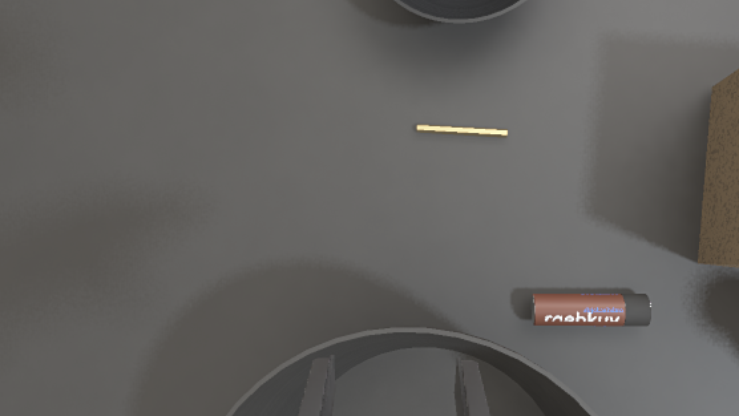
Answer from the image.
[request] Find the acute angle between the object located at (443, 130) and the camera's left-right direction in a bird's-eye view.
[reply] Roughly 5°
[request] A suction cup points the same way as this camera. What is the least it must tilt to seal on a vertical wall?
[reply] Roughly 79°
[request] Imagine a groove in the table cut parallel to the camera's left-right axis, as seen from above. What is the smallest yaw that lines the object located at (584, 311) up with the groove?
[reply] Roughly 0°
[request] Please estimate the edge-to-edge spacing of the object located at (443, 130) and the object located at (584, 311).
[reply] Roughly 7.4 cm
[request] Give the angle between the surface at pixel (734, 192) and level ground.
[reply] Roughly 90°
